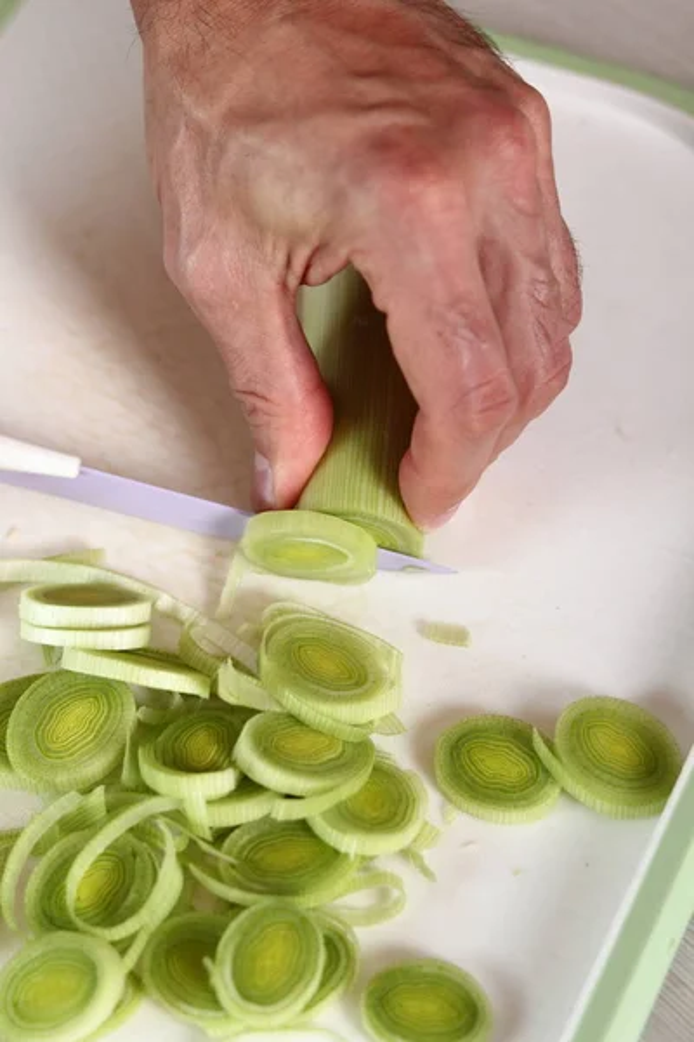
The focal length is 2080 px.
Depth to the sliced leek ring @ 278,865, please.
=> It's roughly 48.1 centimetres from the lens.
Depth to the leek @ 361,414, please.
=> It's roughly 53.5 centimetres from the lens.
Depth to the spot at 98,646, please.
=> It's roughly 50.3 centimetres from the lens.
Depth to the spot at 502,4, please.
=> It's roughly 69.4 centimetres from the lens.
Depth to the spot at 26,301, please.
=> It's roughly 59.1 centimetres from the lens.
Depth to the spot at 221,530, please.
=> It's roughly 54.2 centimetres from the lens.
